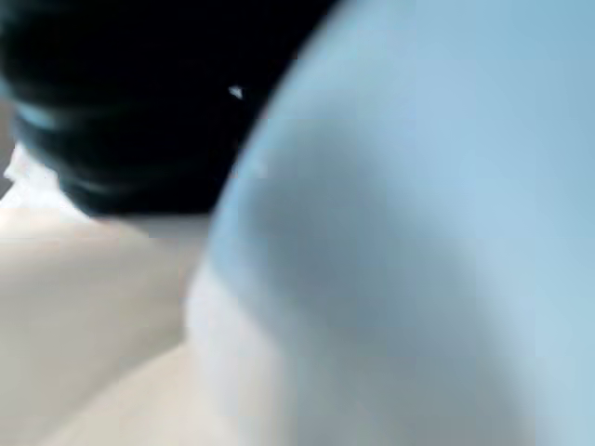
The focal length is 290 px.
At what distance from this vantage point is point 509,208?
76 mm

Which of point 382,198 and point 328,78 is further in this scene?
point 382,198

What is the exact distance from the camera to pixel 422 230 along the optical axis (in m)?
0.084

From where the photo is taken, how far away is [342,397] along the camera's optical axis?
0.278ft

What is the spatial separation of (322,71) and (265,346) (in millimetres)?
79

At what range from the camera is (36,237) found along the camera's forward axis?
2.94 inches

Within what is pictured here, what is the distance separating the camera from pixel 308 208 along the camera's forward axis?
9.4cm

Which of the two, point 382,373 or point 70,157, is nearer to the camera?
point 70,157

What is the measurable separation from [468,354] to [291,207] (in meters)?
0.064

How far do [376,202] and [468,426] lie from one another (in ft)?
0.204

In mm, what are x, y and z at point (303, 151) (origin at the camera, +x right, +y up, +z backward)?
(7, 27, -93)

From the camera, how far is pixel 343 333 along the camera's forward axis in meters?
0.088

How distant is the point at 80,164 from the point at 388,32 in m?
0.065

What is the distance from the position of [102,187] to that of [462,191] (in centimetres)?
9.1

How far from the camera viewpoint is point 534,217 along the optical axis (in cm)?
7.2

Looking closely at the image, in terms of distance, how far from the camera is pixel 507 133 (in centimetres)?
7.6

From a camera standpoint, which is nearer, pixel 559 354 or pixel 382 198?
pixel 559 354

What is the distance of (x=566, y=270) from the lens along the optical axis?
6.7 centimetres

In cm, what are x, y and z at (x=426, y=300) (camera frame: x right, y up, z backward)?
(4.0, -1.7, -8.1)

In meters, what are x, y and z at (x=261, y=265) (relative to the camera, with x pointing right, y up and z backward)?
(-0.007, -0.009, -0.099)

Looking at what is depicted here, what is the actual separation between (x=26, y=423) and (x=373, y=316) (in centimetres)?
8.1
